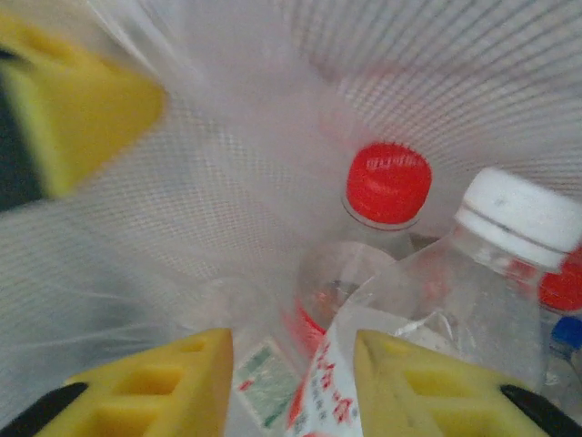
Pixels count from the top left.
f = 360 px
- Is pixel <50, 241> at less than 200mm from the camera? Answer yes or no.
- yes
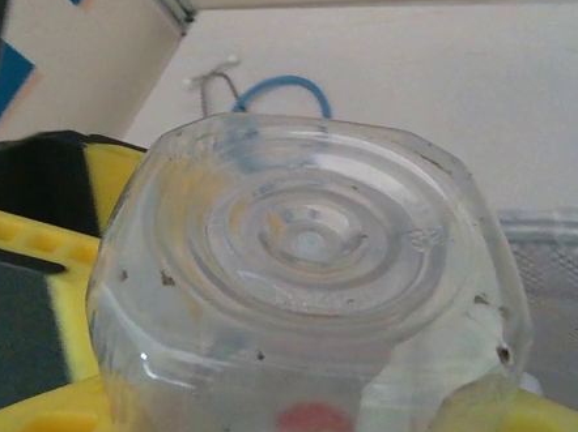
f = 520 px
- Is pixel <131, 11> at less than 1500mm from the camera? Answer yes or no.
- yes
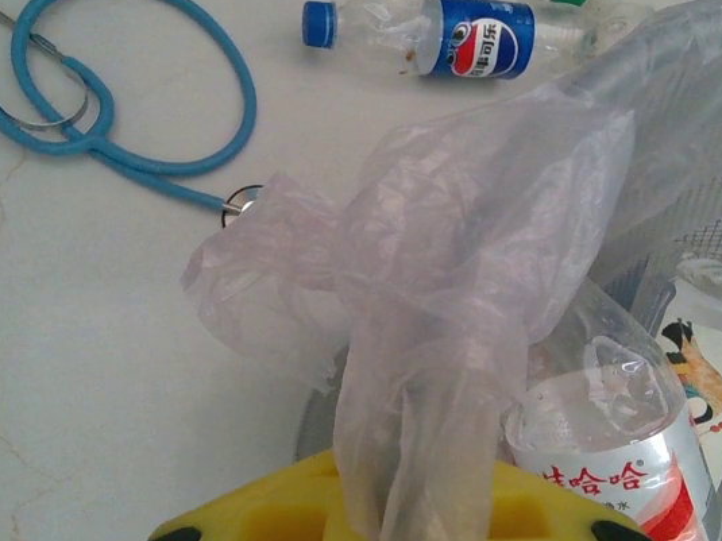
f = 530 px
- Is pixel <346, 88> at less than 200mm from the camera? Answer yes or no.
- no
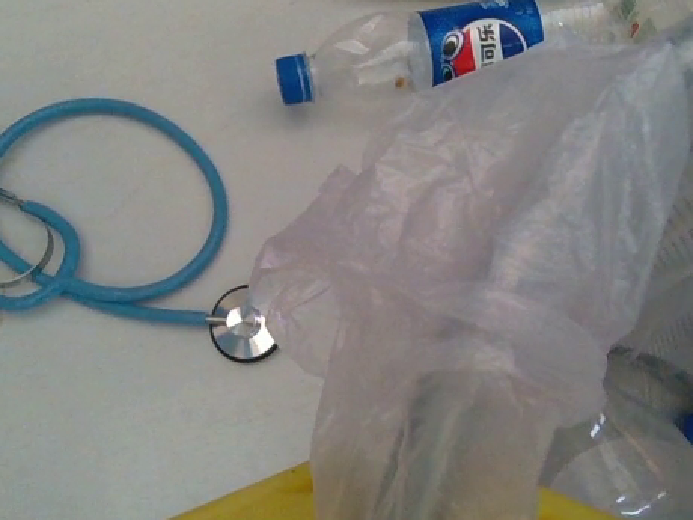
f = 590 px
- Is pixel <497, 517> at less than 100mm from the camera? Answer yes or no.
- yes
